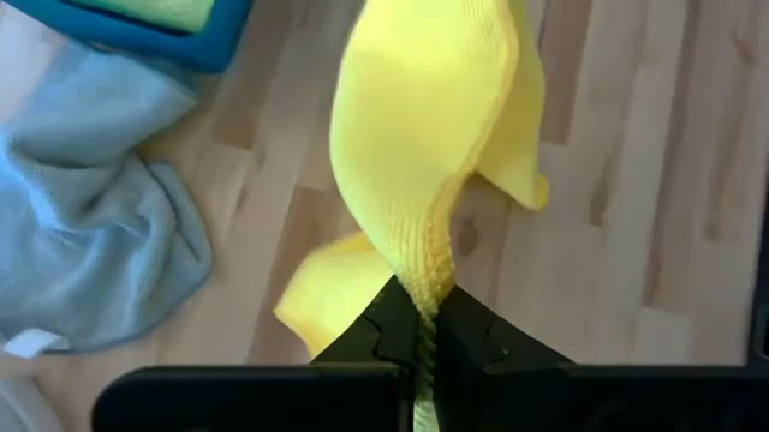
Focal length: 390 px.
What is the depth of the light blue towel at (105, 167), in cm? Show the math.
Real span ~ 23.1 cm
Edges: (105, 54), (105, 345)
Apparent span = 345 - 54 = 291 px
Depth = focal length * real span / apparent span = 390 * 23.1 / 291 = 31.0 cm
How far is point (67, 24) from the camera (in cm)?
30.6
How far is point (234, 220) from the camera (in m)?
0.322
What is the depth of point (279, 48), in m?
0.342
